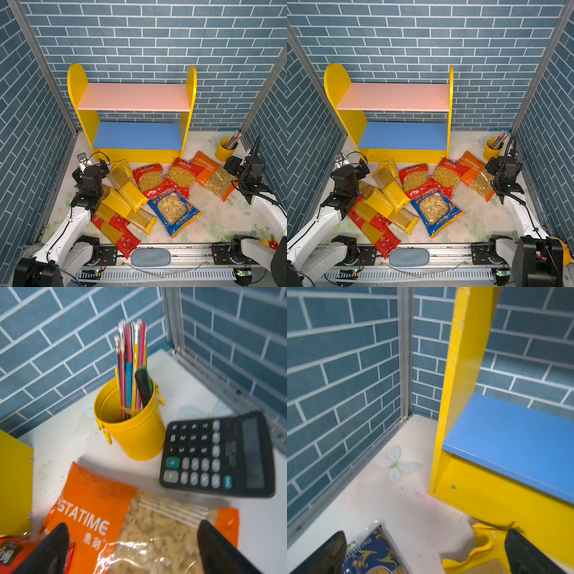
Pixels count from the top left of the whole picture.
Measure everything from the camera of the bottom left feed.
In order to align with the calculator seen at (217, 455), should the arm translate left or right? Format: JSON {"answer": "right"}
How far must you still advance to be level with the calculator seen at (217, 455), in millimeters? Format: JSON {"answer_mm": 139}
